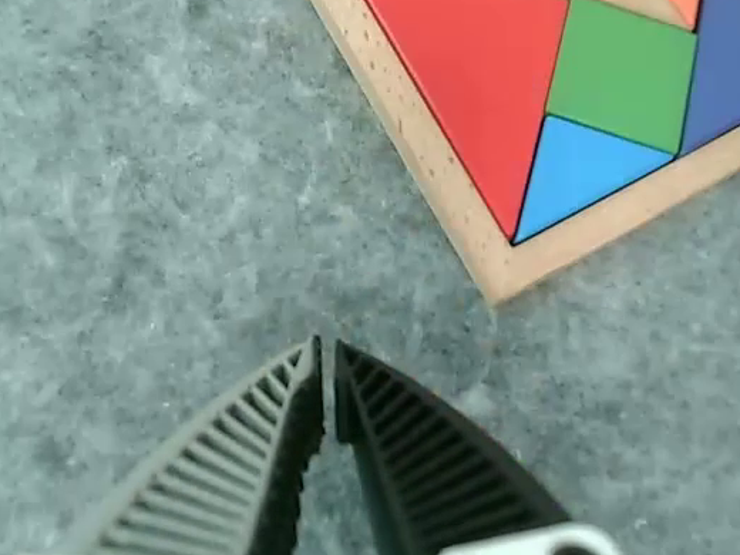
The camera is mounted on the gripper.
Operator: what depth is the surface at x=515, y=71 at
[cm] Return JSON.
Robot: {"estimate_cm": 15.6}
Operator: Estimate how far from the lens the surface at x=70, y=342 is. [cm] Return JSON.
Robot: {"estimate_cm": 14.0}
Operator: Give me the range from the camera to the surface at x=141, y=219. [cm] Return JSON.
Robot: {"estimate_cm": 14.7}
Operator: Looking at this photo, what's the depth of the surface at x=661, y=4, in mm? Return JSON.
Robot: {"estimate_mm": 164}
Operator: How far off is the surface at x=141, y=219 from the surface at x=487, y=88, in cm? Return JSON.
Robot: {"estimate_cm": 8.6}
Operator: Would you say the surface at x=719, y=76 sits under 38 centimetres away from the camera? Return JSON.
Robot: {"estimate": true}
